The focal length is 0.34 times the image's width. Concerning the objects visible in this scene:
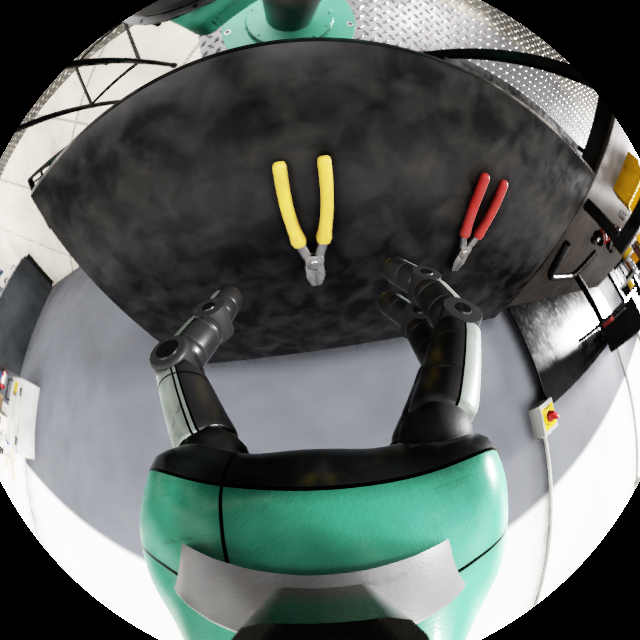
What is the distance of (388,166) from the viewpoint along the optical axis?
171 millimetres

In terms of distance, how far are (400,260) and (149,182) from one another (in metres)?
0.239

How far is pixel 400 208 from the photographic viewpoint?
0.710ft

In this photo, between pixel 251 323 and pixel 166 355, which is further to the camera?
pixel 251 323

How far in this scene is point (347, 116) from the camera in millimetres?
126

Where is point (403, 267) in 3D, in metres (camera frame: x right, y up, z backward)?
(0.044, 0.028, -0.107)

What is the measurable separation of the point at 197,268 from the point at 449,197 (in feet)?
1.094

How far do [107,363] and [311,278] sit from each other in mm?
851

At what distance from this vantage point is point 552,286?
1.549 feet

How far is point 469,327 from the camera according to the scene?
61 mm

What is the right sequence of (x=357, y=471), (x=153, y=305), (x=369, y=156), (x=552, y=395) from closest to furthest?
(x=357, y=471), (x=369, y=156), (x=153, y=305), (x=552, y=395)

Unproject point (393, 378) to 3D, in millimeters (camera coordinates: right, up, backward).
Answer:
(177, -141, -487)

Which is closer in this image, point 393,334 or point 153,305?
point 153,305

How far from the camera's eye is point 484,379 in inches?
18.11

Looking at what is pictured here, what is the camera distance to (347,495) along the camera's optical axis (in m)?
0.024

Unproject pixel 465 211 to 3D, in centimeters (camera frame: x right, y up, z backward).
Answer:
(19.5, 14.6, -21.8)

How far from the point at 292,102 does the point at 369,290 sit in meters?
0.286

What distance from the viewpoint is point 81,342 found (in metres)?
0.569

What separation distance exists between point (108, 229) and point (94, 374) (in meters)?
0.781

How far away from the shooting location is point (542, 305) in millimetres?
535

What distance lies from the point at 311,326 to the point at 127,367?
2.165ft

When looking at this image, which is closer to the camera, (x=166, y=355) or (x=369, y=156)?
(x=166, y=355)

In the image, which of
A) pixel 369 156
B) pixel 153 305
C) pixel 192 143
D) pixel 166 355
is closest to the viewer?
pixel 166 355
